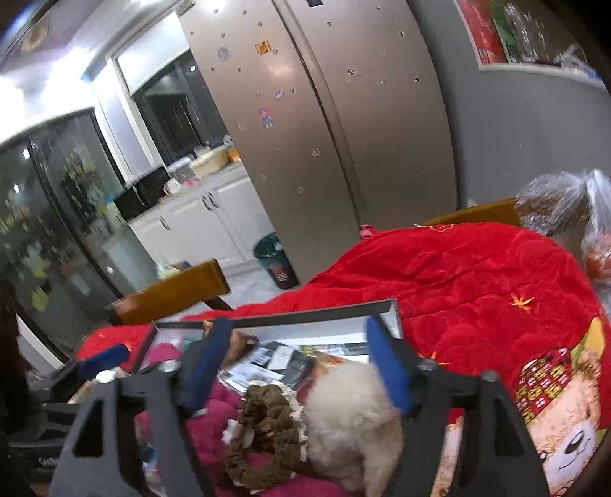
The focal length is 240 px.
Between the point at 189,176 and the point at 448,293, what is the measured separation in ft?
6.038

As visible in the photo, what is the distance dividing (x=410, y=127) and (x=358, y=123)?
0.219m

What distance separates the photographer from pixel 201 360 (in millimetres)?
74

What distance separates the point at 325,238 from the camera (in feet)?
3.689

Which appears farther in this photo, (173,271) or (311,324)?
(173,271)

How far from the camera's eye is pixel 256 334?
0.746 feet

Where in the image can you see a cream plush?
(351,405)

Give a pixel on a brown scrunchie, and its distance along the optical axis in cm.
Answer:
[264, 432], 11.0 cm

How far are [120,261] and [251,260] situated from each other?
124.0cm

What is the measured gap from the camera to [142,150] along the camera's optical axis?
5.285 ft

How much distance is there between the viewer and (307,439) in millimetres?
97

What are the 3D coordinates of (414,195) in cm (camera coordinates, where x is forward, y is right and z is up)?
(93.2, 51.5, 26.5)

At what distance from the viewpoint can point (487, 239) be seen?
21.1 cm

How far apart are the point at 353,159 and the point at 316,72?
1.277ft

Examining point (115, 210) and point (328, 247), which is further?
point (115, 210)

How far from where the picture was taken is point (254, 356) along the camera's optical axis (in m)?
0.203

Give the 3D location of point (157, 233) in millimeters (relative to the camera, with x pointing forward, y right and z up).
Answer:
(1662, -1154, 183)

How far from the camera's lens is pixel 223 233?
5.367 feet

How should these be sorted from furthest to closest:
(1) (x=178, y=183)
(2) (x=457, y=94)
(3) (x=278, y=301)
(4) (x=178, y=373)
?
(1) (x=178, y=183) > (2) (x=457, y=94) > (3) (x=278, y=301) > (4) (x=178, y=373)
